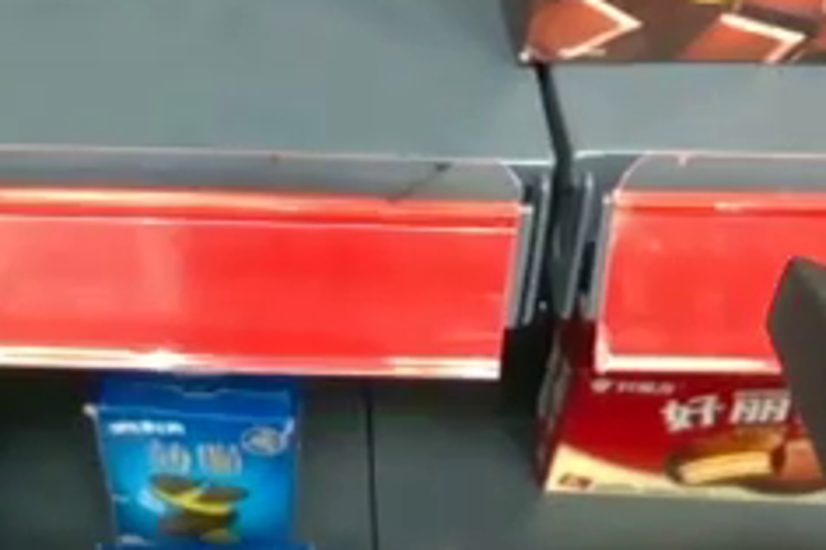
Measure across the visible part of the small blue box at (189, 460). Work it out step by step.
True size ≈ 9.8 cm
Edges: (103, 460), (295, 460)
Size in the image = 295 - 103 = 192 px
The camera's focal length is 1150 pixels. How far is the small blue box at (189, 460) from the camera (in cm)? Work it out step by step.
Depth = focal length · true size / size in the image = 1150 · 9.8 / 192 = 58.7 cm
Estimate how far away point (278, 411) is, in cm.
56.2
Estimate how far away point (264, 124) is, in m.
0.255
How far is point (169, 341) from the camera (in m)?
0.256
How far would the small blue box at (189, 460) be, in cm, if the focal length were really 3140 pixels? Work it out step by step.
Depth = focal length · true size / size in the image = 3140 · 9.8 / 192 = 160.3 cm
